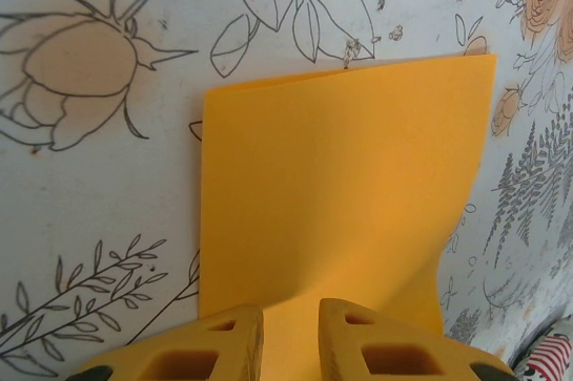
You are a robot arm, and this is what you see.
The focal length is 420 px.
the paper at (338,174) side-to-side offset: right: 1 centimeter
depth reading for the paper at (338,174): 9 centimeters
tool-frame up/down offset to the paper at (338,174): up: 3 centimeters
